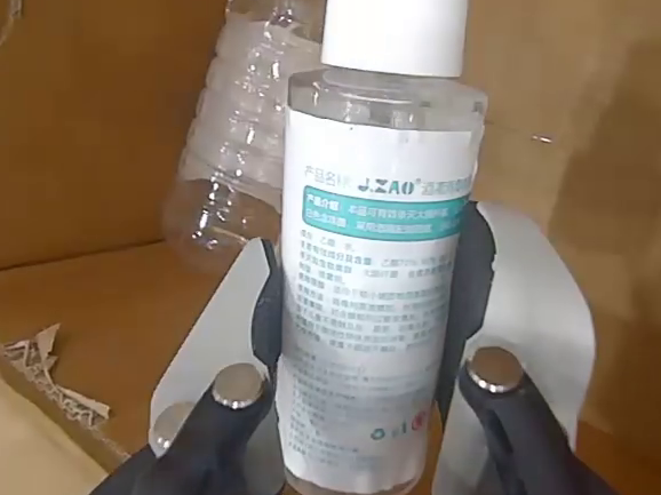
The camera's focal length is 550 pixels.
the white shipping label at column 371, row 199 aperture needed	3.4 cm.
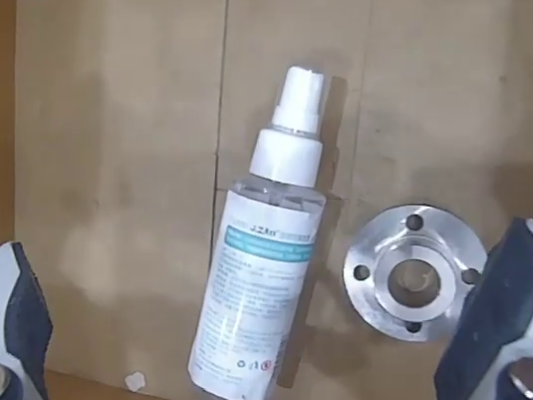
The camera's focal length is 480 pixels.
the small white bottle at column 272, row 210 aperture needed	3.7 cm.
